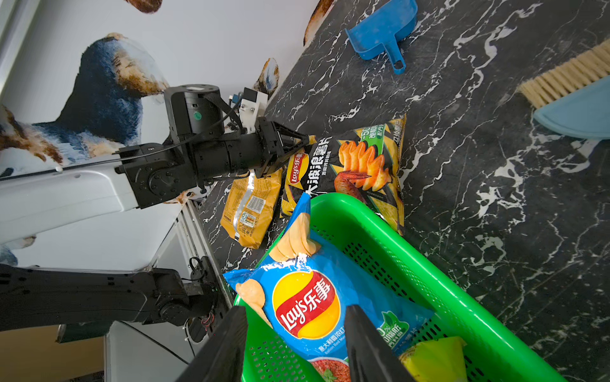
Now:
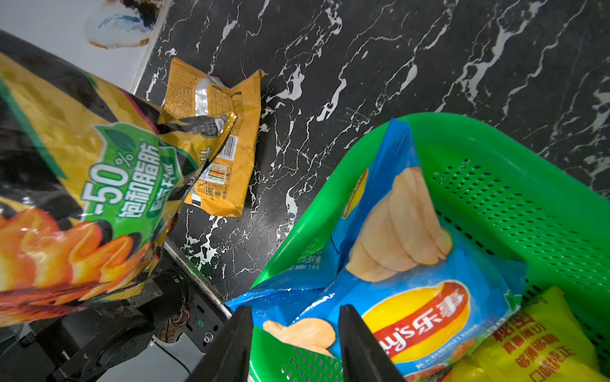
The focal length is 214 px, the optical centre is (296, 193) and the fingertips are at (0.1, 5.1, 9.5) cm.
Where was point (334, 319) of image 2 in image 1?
[263, 283]
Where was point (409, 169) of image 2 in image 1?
[302, 213]
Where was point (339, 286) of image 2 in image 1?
[265, 263]
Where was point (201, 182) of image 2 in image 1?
[240, 224]
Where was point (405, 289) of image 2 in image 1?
[294, 270]
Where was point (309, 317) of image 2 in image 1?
[251, 278]
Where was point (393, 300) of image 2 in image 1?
[290, 277]
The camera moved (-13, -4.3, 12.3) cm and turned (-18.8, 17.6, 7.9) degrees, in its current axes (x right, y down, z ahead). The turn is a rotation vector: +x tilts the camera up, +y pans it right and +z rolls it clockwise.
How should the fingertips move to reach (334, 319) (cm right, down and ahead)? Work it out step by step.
Same point in image 1: (263, 283)
Lens distortion: small
Corrected for the turn = (263, 283) rotated by (18.8, -17.6, -7.9) degrees = (204, 220)
Disparity in x = 204 - 334 = -130 px
Pixels from centre = 204 - 296 = -92 px
Depth = (focal length · move right - pixels from centre · move ahead) / disparity = (214 · (-13) - (-92) · 12.3) / (-130) = (-2782 - (-1131.6)) / (-130) = -1650.4 / (-130) = 12.7 cm
Right of the camera ≈ 2.3 cm
Down from the camera ≈ 7.0 cm
From the fingertips = (right, down, depth) - fingertips = (2.3, 7.0, 12.7) - (0.1, 5.1, 9.5) = (2.2, 1.9, 3.2) cm
Between the fingers? no
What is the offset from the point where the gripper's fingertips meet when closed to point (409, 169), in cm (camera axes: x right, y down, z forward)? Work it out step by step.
Same point in image 1: (302, 213)
Lens distortion: small
Corrected for the turn = (302, 213) rotated by (18.8, -17.6, -7.9) degrees = (231, 145)
Disparity in x = 231 - 409 = -178 px
Pixels from centre = 231 - 296 = -65 px
Depth = (focal length · move right - pixels from centre · move ahead) / disparity = (214 · (-13) - (-65) · 12.3) / (-178) = (-2782 - (-799.5)) / (-178) = -1982.5 / (-178) = 11.1 cm
Right of the camera = (x - centre x) · depth / focal length = (409 - 296) · 11.1 / 214 = 5.9 cm
Down from the camera = (y - centre y) · depth / focal length = (169 - 193) · 11.1 / 214 = -1.2 cm
From the fingertips = (right, down, depth) - fingertips = (5.9, -1.2, 11.1) - (0.1, 5.1, 9.5) = (5.8, -6.3, 1.6) cm
Between the fingers? no
